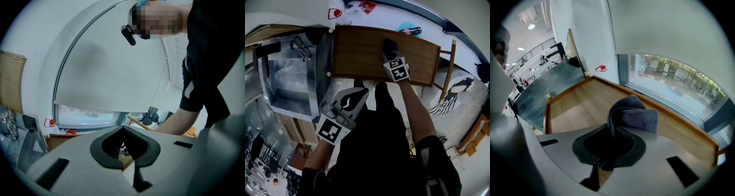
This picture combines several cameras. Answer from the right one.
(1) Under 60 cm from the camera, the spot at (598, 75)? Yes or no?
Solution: yes
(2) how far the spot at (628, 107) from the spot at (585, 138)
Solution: Estimated: 8.4 cm.
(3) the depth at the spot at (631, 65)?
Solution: That's 51.5 cm.
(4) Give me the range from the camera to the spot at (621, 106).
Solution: 10.4 cm.
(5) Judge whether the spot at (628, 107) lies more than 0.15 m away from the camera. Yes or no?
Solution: no
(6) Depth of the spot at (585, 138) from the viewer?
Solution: 5.6 cm from the camera.
